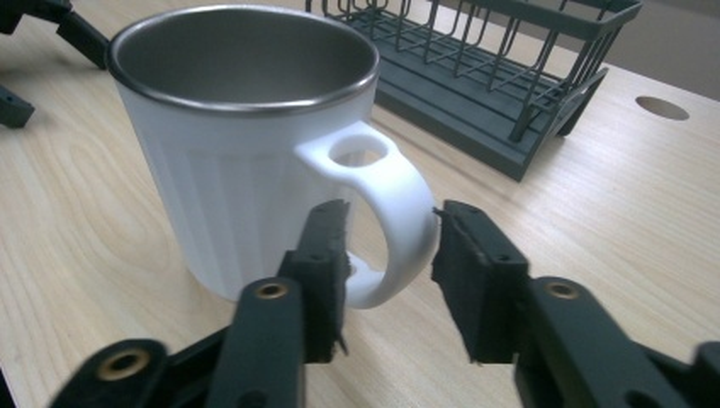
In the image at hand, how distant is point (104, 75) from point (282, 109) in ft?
1.004

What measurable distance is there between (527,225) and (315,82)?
15.7 centimetres

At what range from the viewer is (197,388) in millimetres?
61

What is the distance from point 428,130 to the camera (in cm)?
29.5

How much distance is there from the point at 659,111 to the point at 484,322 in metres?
0.455

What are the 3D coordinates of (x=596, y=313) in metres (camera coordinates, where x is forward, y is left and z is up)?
(0.060, -0.039, -0.018)

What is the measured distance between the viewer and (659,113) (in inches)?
15.49

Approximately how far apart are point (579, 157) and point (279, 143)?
286mm

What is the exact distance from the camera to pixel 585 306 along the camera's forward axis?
6.2 centimetres

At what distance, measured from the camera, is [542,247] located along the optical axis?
8.61 inches

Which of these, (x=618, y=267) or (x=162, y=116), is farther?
(x=618, y=267)

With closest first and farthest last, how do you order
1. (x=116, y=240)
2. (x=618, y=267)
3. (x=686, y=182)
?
(x=116, y=240) < (x=618, y=267) < (x=686, y=182)

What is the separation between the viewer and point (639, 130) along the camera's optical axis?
13.36 inches

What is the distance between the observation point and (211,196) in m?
0.097

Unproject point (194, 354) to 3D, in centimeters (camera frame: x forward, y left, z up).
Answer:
(6.3, 2.8, -2.6)

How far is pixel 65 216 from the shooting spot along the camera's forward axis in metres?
0.195

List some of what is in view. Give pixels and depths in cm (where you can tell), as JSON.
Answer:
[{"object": "basket", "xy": [510, 77]}, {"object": "mug", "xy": [247, 153], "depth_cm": 8.6}]

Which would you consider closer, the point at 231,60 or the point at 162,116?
the point at 162,116
